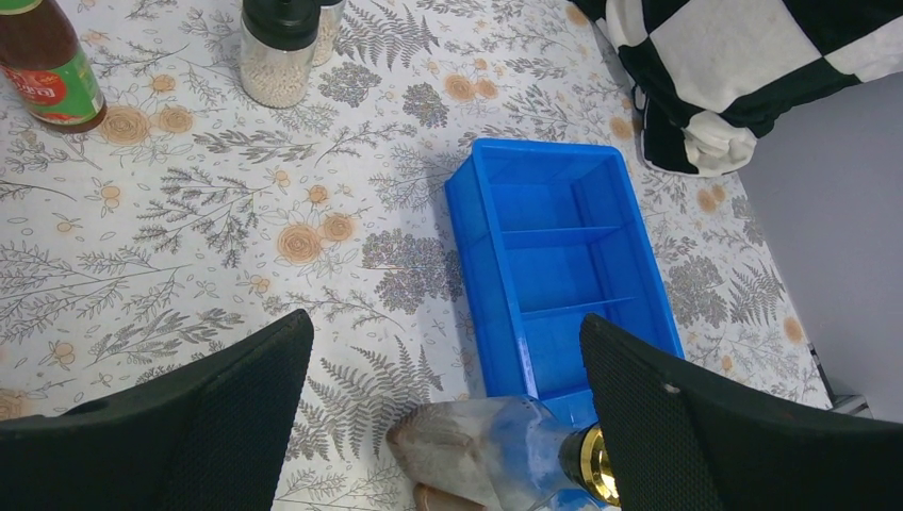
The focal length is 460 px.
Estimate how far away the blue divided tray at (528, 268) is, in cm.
50.2
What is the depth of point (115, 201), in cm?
37.9
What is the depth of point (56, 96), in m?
0.337
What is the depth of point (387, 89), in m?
0.525
